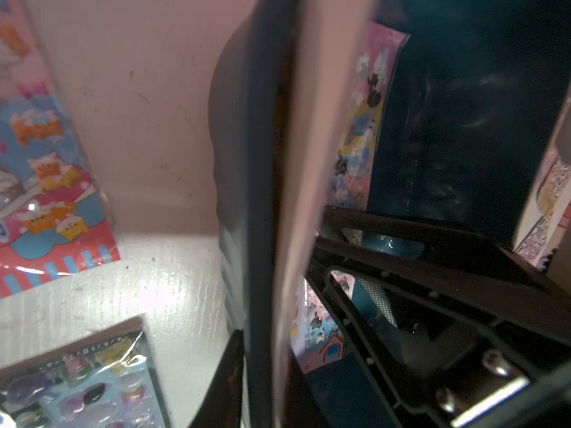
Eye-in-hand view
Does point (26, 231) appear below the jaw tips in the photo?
No.
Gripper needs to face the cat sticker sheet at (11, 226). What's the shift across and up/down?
Left by 86 mm, up by 45 mm.
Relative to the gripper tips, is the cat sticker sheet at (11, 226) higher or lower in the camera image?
Higher.
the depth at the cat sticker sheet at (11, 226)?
84 mm.
